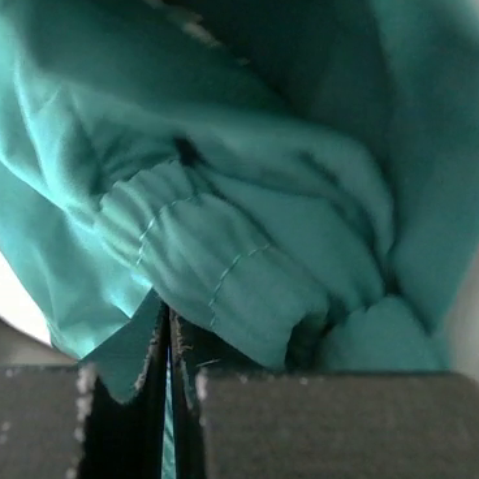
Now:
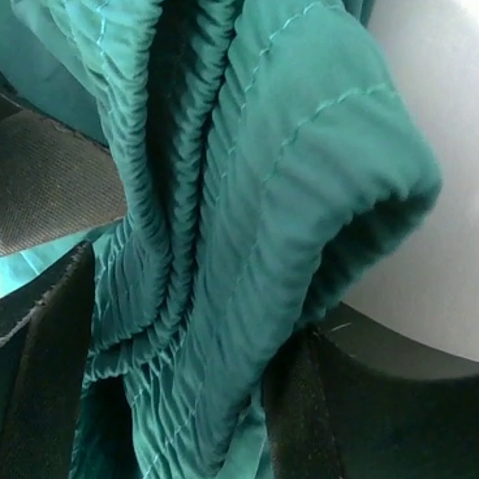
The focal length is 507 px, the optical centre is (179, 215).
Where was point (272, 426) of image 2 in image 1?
on the gripper
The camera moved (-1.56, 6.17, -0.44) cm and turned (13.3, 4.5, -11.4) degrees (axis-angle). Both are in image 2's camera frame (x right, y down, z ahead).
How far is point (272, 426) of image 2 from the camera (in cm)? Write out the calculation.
In image 1: it moves with the camera, so can't triangulate
Depth ≈ 9.5 cm
